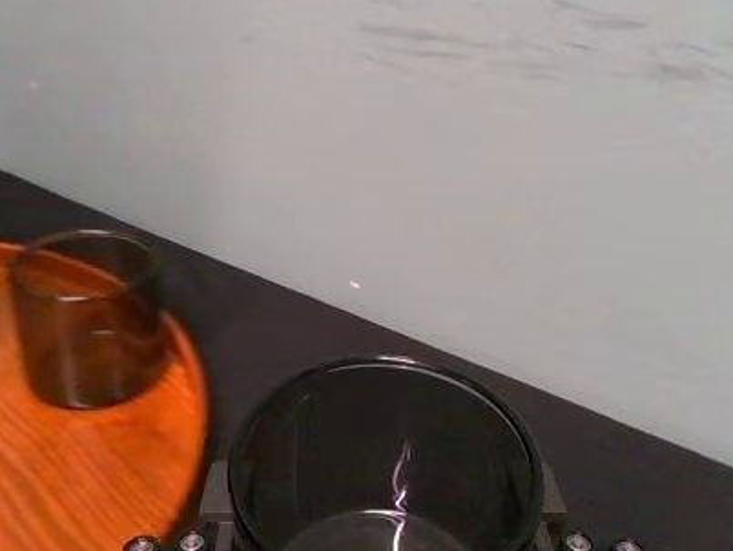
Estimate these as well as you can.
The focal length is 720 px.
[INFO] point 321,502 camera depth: 19 centimetres.
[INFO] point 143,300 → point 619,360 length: 23 centimetres.
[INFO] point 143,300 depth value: 33 centimetres.
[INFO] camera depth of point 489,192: 37 centimetres.
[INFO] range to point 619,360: 36 centimetres.
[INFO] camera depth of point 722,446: 35 centimetres.
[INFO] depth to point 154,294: 34 centimetres.
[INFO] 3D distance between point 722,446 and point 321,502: 25 centimetres.
